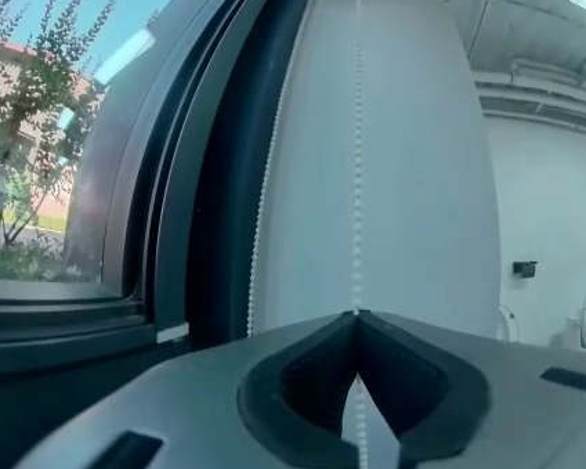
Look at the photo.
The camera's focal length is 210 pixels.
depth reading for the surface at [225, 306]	18 cm
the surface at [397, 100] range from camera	17 cm
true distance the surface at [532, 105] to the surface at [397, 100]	228 cm
